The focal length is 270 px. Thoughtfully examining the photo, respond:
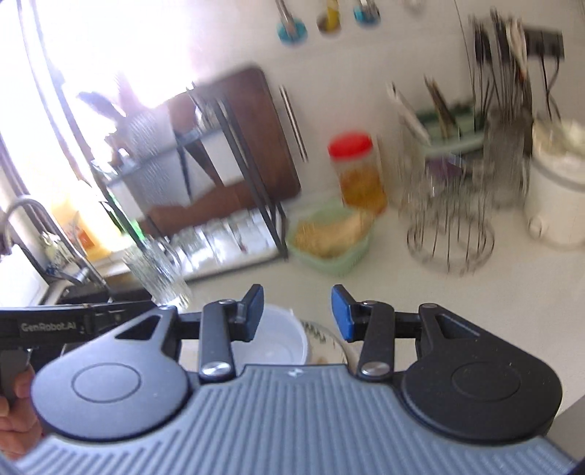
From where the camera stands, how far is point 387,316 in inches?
3.33

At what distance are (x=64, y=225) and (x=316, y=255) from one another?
81.3 cm

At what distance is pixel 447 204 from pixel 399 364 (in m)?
0.287

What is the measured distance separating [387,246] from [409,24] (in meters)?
0.465

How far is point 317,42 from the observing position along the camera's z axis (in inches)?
17.68

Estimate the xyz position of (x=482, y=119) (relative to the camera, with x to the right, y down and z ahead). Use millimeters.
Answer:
(395, -223, 446)

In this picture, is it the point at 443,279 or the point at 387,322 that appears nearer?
the point at 387,322

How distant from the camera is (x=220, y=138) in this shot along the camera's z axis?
40.8 centimetres

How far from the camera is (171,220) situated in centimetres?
57.9

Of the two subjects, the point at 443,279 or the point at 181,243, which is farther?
the point at 181,243

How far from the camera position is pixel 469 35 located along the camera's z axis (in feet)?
1.324

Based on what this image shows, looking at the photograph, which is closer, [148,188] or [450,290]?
[450,290]

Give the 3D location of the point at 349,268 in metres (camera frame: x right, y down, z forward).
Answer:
(0.091, 0.075, 0.456)

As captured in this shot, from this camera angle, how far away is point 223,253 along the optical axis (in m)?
0.597

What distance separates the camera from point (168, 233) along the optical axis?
0.594m

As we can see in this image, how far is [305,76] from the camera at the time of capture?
488mm

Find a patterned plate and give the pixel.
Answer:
(325,341)

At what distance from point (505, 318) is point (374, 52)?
53.1 centimetres
